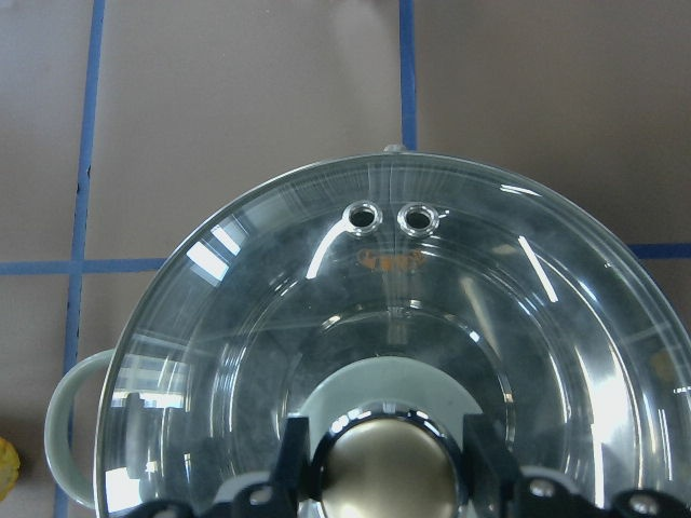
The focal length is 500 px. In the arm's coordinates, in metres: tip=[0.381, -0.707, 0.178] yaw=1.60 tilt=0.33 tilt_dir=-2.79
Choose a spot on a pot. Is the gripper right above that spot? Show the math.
Pot: pixel (435, 286)
Going straight down, the gripper lands at: (385, 443)
Offset right in the image ≈ 0.022 m
Offset up in the image ≈ 0.060 m
Image right, in the arm's axes = (cos(yaw), sin(yaw)) = (cos(1.60), sin(1.60)) = (-0.029, 1.000)
Image up, in the arm's axes = (-sin(yaw), cos(yaw)) = (-1.000, -0.029)
Move = offset right × image right + offset up × image up = 0.022 × (-0.029, 1.000) + 0.060 × (-1.000, -0.029) = (-0.061, 0.020) m
Target = tip + move = (0.381, -0.707) + (-0.061, 0.020) = (0.320, -0.687) m
Length of the move = √((-0.061)² + 0.020²) = 0.064 m
Lined up (within 0.02 m)? 0.064 ≥ 0.02, so no
